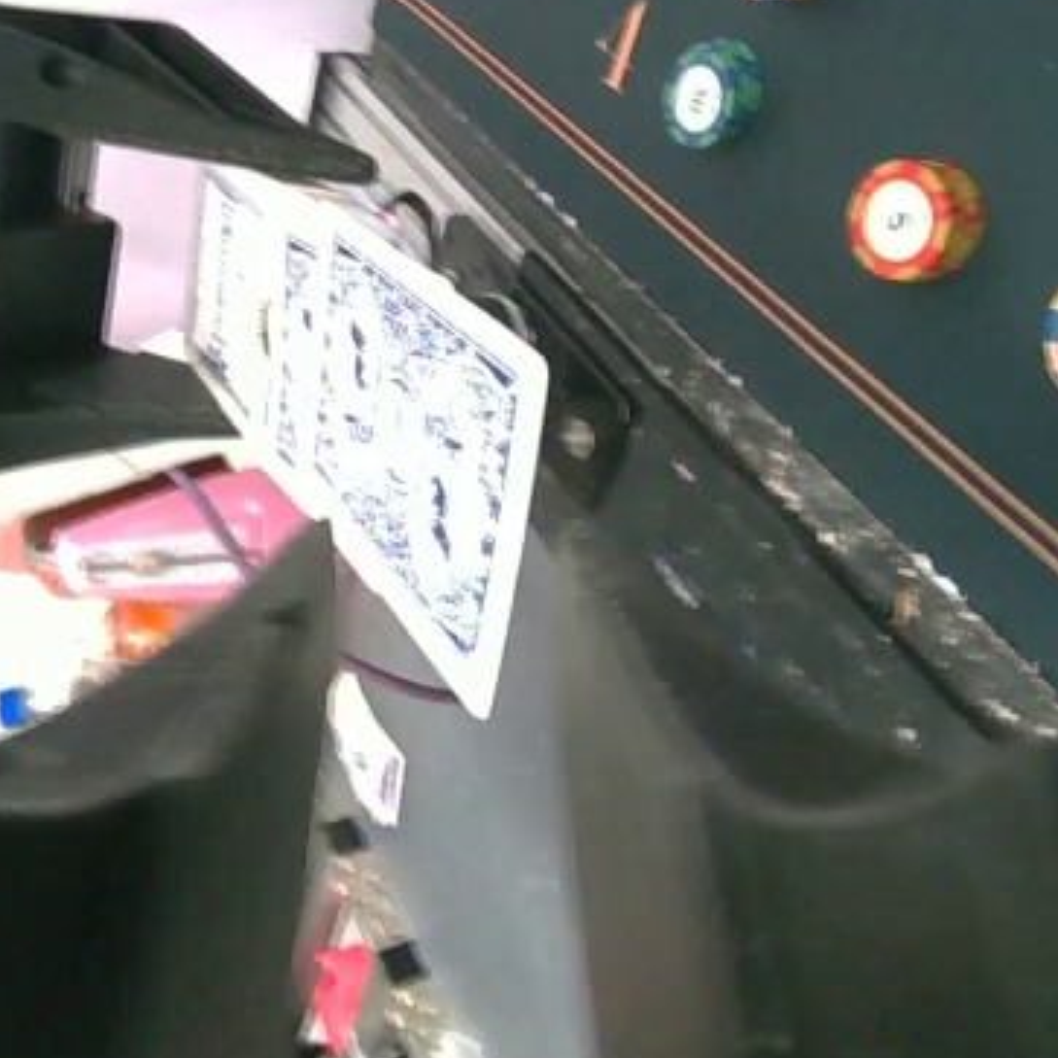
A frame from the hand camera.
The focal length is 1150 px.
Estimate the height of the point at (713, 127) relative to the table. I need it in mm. Its height is 18mm.
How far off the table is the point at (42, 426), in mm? It's 293mm up.
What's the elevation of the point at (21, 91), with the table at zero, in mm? Its height is 296mm.
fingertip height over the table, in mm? The tips are 271mm up.
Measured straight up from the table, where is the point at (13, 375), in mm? Its height is 297mm.
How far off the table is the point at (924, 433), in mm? It's 0mm up.
